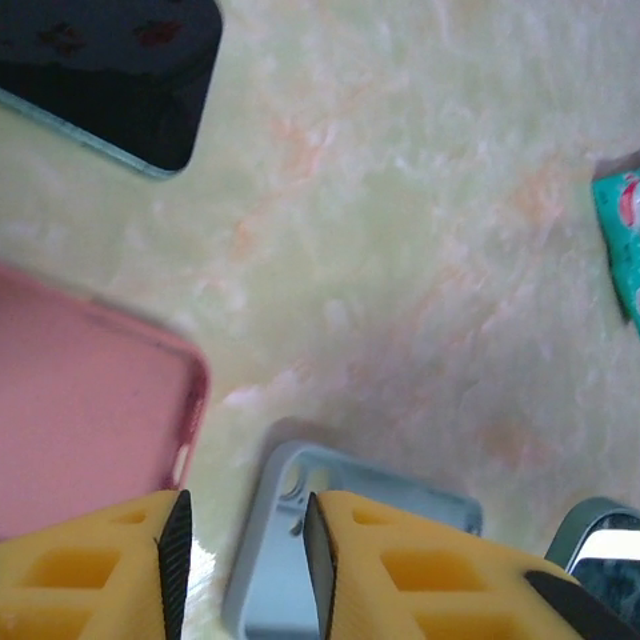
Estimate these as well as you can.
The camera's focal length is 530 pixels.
To line the gripper up with the teal packet at (634, 199), it needs to move 28.8cm to the right.
Measured at the fingertips, my distance to the phone at (115, 72) is 12.8cm.
